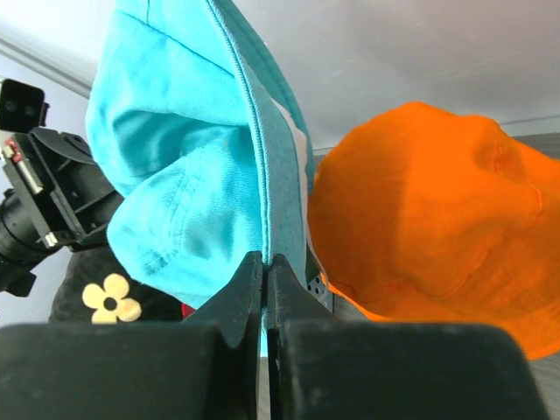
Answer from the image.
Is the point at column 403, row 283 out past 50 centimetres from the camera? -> No.
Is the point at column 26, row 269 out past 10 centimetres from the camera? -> Yes.
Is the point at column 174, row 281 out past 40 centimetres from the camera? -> No.
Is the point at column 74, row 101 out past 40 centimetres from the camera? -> Yes.
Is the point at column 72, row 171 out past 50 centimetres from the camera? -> No.
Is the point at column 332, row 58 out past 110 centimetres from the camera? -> No.
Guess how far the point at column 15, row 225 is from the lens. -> Approx. 29.2 centimetres.
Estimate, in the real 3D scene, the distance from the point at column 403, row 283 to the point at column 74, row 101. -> Approx. 79.8 centimetres.
